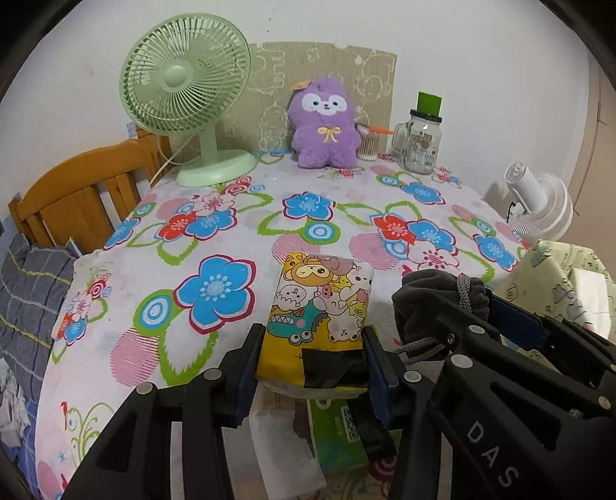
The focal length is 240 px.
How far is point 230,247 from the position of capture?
261mm

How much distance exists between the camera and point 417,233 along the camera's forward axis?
29.0 cm

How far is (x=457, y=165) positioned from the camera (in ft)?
1.925

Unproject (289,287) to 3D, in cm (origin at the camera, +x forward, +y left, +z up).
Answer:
(12.1, 1.1, -1.0)

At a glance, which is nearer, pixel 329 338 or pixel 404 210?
pixel 329 338

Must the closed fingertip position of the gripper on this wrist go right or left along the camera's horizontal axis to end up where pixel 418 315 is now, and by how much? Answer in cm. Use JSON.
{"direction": "right", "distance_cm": 5.8}

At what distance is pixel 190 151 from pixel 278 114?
9.44 inches

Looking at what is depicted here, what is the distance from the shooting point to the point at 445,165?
58.6 cm

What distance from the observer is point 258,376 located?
3.66 inches

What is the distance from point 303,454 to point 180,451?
3.54 inches

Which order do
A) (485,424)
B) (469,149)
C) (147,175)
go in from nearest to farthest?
(485,424), (147,175), (469,149)

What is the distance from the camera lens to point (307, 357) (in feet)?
0.322

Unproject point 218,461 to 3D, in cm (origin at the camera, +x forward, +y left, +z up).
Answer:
(4.0, 2.2, -4.7)

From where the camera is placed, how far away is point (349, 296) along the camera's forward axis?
11.9 cm

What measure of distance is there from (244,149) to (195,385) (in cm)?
58.1

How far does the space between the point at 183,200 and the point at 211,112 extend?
0.155 m

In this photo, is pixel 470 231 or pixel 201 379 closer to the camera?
pixel 201 379

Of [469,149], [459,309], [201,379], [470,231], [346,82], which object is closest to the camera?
[201,379]

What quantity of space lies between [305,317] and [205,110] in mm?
355

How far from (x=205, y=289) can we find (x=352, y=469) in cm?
19.6

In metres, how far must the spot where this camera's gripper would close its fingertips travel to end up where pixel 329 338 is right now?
0.027

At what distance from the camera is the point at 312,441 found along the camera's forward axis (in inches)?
4.31

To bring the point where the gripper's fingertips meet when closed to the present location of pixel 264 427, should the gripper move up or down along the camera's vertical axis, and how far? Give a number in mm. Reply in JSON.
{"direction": "down", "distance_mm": 60}

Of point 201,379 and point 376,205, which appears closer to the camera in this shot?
point 201,379

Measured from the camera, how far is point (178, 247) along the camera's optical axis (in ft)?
0.856

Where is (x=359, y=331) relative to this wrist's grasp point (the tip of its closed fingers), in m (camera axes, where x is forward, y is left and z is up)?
(-0.022, -0.024, 0.005)

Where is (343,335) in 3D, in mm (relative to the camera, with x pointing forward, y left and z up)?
(107, -15, -31)
